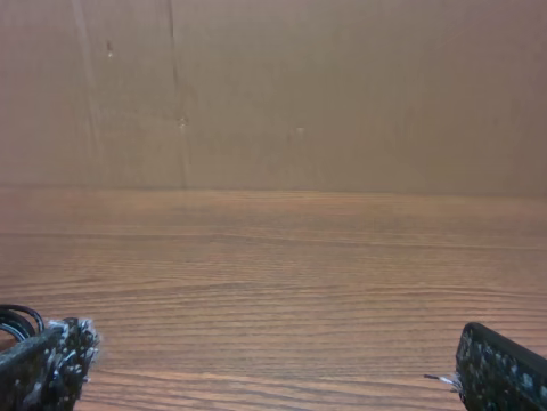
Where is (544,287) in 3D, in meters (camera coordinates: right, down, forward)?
(0.301, 0.091, 0.403)

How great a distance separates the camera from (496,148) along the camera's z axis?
59.9 cm

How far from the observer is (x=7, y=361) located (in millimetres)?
69

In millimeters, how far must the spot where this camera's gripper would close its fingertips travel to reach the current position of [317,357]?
245

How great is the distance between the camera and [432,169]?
61.9cm

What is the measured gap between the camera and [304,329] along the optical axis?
346 millimetres

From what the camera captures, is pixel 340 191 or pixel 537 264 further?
pixel 340 191

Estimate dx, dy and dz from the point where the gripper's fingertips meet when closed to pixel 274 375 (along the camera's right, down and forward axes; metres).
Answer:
(-0.001, 0.104, 0.207)

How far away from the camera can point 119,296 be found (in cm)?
38.9

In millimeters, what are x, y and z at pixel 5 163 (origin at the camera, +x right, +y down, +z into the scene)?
(-466, -72, 644)

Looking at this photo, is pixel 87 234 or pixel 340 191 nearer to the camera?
pixel 87 234

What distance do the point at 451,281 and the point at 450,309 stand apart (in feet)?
0.17

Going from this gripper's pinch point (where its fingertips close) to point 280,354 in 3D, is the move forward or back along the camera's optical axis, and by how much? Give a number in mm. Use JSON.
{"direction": "forward", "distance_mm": 225}

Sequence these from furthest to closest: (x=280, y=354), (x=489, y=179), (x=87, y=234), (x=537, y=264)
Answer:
(x=489, y=179) > (x=87, y=234) > (x=537, y=264) > (x=280, y=354)

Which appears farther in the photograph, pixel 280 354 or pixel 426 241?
pixel 426 241

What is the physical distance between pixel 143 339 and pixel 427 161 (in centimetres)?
50.7

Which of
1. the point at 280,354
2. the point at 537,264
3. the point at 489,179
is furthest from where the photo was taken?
the point at 489,179

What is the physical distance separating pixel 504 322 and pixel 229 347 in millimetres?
265

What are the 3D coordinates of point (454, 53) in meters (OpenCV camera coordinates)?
(0.268, -0.226, 0.540)

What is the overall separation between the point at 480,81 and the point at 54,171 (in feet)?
2.35

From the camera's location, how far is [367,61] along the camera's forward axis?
1.807 ft

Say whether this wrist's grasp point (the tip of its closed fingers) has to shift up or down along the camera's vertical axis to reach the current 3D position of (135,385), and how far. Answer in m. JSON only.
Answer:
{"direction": "down", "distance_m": 0.108}

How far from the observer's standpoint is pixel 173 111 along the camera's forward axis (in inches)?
23.40

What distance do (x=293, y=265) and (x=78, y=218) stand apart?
33.2 cm

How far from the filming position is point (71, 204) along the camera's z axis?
585mm

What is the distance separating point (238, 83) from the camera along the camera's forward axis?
22.53 inches
